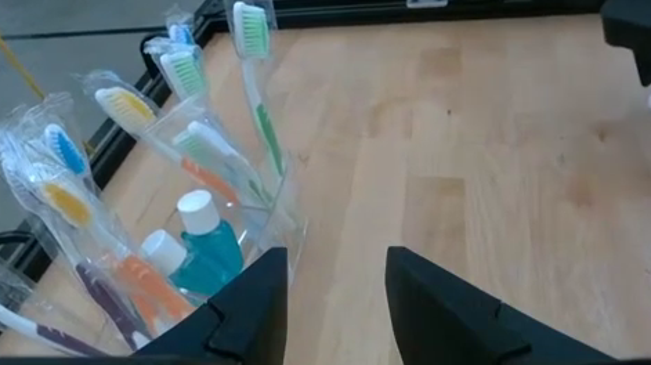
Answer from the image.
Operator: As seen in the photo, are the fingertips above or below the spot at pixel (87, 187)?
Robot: below
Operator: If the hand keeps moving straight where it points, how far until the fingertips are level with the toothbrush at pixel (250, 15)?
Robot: around 0.184 meters
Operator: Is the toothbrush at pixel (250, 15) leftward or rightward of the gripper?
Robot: left
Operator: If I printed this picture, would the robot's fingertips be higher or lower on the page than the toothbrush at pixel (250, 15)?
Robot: lower
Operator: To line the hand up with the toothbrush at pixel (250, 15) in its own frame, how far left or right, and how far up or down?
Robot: 0.035 meters left / 0.059 meters up
